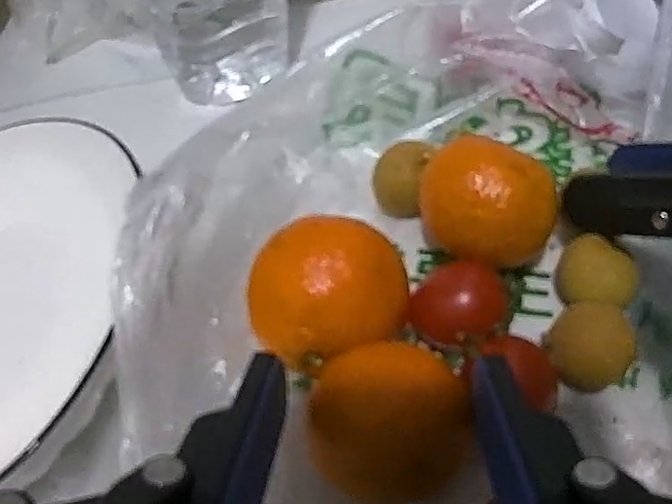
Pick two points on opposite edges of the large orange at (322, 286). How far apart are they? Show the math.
Actual span: about 4.2 cm
Opposite edges: (249, 315), (401, 256)
Apparent span = sqrt((401 - 249)^2 + (315 - 256)^2) = 163 px
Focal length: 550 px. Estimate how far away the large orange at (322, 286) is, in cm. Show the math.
Depth = focal length * actual span / apparent span = 550 * 4.2 / 163 = 14.2 cm
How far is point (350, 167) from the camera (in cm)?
20.4
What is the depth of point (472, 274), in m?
0.149
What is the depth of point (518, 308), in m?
0.168
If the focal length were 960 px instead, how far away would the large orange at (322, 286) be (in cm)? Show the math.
Depth = focal length * actual span / apparent span = 960 * 4.2 / 163 = 24.7 cm
